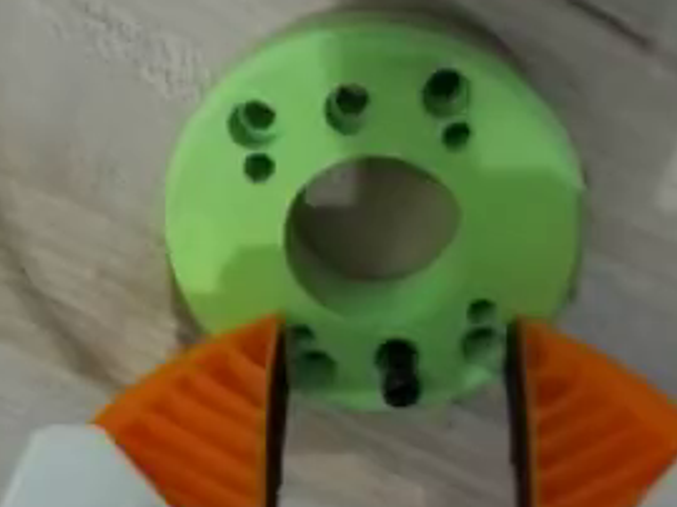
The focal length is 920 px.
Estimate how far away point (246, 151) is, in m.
0.182
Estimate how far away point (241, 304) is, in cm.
19.8
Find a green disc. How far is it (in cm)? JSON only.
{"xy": [374, 89], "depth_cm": 17.6}
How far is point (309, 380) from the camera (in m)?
0.207
